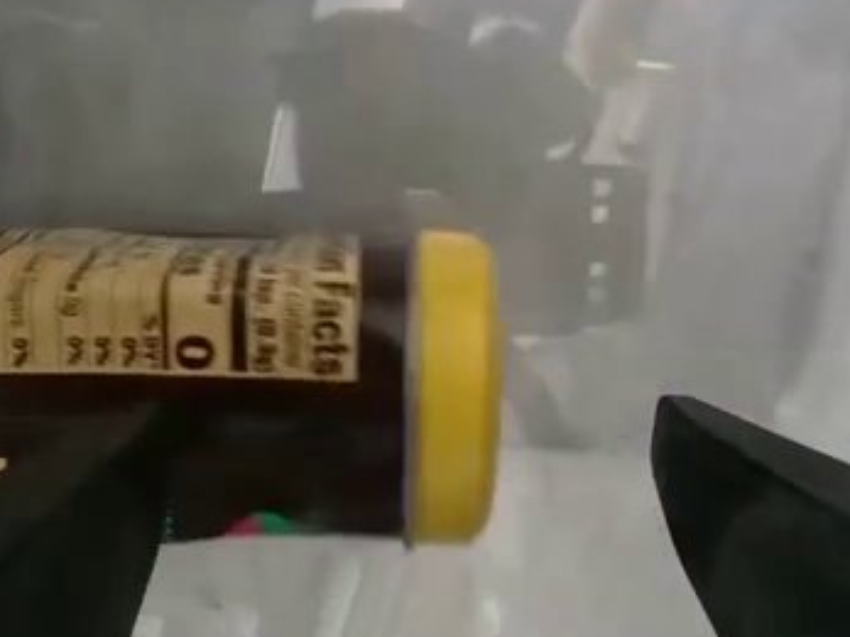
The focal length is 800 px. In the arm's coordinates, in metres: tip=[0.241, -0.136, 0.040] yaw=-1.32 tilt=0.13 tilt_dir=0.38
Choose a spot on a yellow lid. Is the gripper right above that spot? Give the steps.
Yellow lid: at (454, 380)
Where the gripper would land: (421, 436)
Error right in the image ≈ 0.004 m
Error up in the image ≈ 0.007 m
Image right, in the arm's axes = (cos(yaw), sin(yaw)) = (cos(-1.32), sin(-1.32)) = (0.248, -0.969)
Image up, in the arm's axes = (-sin(yaw), cos(yaw)) = (0.969, 0.248)
Move = error right × image right + error up × image up = 0.004 × (0.248, -0.969) + 0.007 × (0.969, 0.248) = (0.008, -0.002) m
New position = tip + move = (0.241, -0.136) + (0.008, -0.002) = (0.249, -0.138) m
Distance to move = √(0.008² + (-0.002)²) = 0.008 m
Lined up (within 0.02 m)? 0.008 < 0.02, so yes
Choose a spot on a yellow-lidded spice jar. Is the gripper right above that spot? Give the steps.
Yellow-lidded spice jar: at (101, 380)
Where the gripper would land: (421, 436)
Error right in the image ≈ -0.045 m
Error up in the image ≈ 0.007 m
Image right, in the arm's axes = (cos(yaw), sin(yaw)) = (cos(-1.32), sin(-1.32)) = (0.248, -0.969)
Image up, in the arm's axes = (-sin(yaw), cos(yaw)) = (0.969, 0.248)
Move = error right × image right + error up × image up = -0.045 × (0.248, -0.969) + 0.007 × (0.969, 0.248) = (-0.004, 0.045) m
New position = tip + move = (0.241, -0.136) + (-0.004, 0.045) = (0.237, -0.091) m
Distance to move = √((-0.004)² + 0.045²) = 0.045 m
Lined up (within 0.02 m)? 0.045 ≥ 0.02, so no
